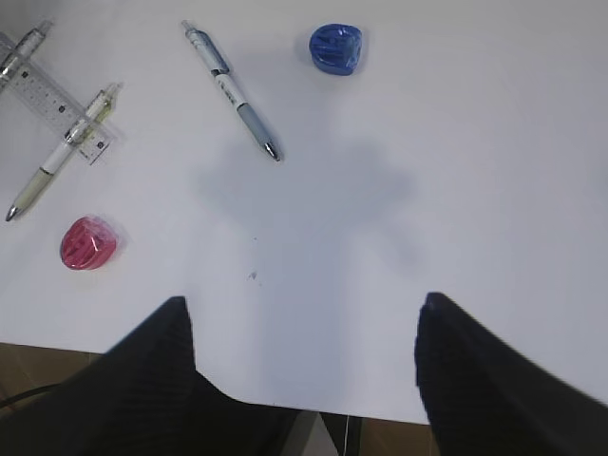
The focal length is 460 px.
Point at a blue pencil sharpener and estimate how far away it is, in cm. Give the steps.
Pixel: (334, 45)
Edges: (309, 45), (360, 52)
Span in pixels = √((360 − 309)² + (52 − 45)²) = 51 px
Physical span ≈ 4.2 cm
Depth = focal length × physical span ÷ span in pixels = 460 × 4.2 ÷ 51 = 37.9 cm
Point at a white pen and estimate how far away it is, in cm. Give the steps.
Pixel: (100, 106)
Edges: (7, 221), (118, 85)
Span in pixels = √((118 − 7)² + (221 − 85)²) = 176 px
Physical span ≈ 15.0 cm
Depth = focal length × physical span ÷ span in pixels = 460 × 15.0 ÷ 176 = 39.2 cm
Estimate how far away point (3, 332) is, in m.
0.398
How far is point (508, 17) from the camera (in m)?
0.373
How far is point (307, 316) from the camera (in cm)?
36.6
